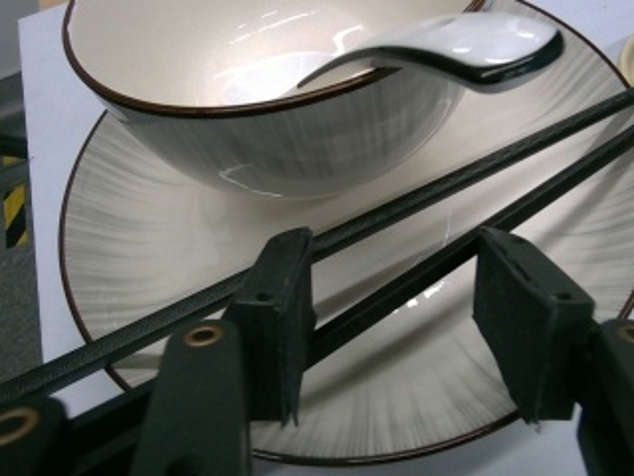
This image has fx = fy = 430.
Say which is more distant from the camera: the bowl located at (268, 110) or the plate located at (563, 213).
The plate
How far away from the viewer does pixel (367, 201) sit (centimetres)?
~15.0 centimetres
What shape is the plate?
Round
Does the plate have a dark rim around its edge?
Yes, a dark brown rim
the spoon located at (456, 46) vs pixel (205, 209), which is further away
Pixel (205, 209)
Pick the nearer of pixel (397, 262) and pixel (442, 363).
Pixel (442, 363)
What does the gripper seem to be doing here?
It seems to be handling chopsticks at a place setting.
